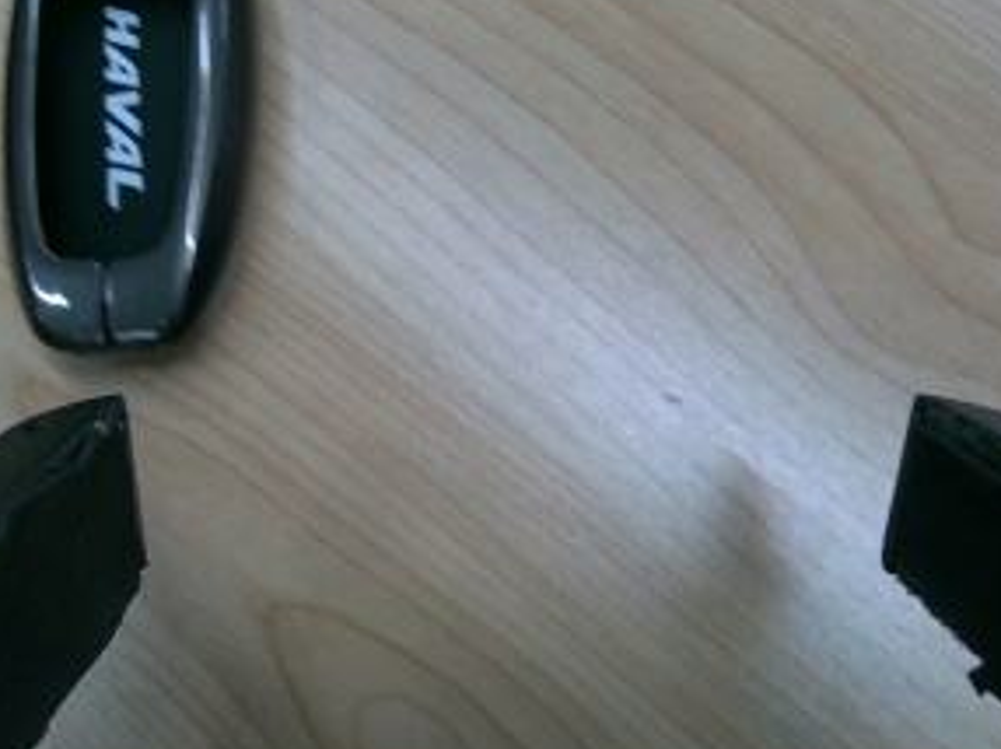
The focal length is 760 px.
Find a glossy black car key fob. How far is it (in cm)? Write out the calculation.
Position in the image: (127, 64)
Endpoints: (8, 152), (243, 152)
Apparent size = 243 - 8 = 235 px
Physical size ≈ 3.7 cm
Depth = focal length · physical size / apparent size = 760 · 3.7 / 235 = 12.0 cm
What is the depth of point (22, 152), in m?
0.119
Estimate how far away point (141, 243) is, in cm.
11.9
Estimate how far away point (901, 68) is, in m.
0.134
